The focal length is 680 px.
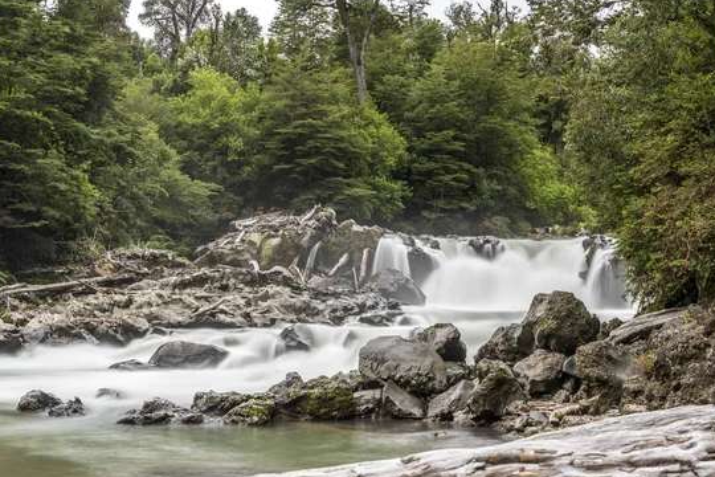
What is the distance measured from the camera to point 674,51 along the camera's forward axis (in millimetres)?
11220

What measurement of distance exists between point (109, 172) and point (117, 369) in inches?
488

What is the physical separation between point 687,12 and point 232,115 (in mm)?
25163

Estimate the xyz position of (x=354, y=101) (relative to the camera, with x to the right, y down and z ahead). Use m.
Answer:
(-0.17, -7.18, 35.63)

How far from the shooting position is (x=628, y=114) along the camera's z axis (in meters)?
11.9

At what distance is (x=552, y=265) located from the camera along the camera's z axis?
2433 cm

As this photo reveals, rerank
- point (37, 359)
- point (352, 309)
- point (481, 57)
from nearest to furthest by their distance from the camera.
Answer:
point (37, 359) → point (352, 309) → point (481, 57)

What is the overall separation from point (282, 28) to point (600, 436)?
3768cm

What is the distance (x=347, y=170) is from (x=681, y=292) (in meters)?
23.6

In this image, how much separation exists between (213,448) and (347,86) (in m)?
29.7

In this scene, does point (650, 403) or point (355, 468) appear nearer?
point (355, 468)

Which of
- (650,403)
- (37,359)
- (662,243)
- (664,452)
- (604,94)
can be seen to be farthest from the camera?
(37,359)

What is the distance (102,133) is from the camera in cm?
2288

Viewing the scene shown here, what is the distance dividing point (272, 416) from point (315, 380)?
1.09m

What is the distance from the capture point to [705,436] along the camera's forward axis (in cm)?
344

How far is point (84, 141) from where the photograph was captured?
22670mm

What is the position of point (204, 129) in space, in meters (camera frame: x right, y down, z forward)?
(-7.57, -5.41, 33.78)

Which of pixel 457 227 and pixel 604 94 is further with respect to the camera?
pixel 457 227

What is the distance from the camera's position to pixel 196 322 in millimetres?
17409

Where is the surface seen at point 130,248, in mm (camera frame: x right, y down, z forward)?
(-8025, 350, 24143)

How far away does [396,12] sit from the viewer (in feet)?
133

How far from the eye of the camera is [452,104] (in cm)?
3485

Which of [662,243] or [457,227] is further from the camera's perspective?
[457,227]
